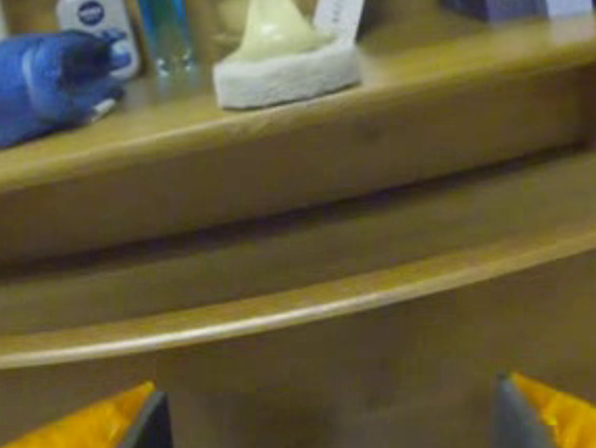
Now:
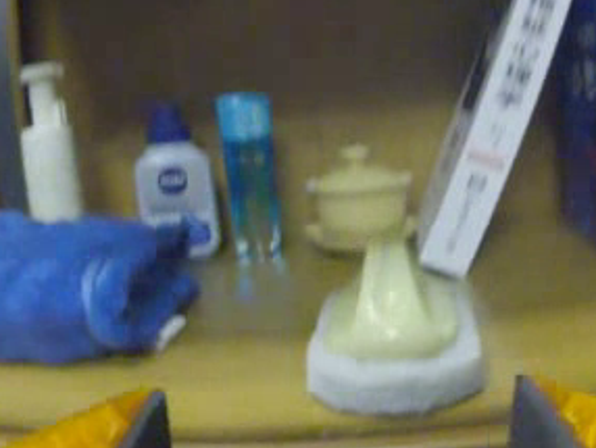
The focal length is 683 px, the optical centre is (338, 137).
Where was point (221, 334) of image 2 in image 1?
[144, 105]
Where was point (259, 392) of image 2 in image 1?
[177, 117]
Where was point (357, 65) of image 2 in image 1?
out of view
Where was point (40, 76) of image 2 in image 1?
out of view
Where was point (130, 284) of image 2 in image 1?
[63, 58]
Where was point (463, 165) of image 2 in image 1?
out of view
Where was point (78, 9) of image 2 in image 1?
out of view
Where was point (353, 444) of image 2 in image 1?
[262, 131]
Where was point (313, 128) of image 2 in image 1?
out of view
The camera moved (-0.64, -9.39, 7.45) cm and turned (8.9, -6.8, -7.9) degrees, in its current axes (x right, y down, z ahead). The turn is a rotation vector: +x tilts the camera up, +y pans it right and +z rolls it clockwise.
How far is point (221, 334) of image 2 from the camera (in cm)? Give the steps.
In image 1: (144, 105)
Lens distortion: too large to triangulate
Estimated depth ≈ 35.9 cm
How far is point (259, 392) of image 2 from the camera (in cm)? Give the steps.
In image 1: (177, 117)
Lens distortion: too large to triangulate
Estimated depth ≈ 28.2 cm
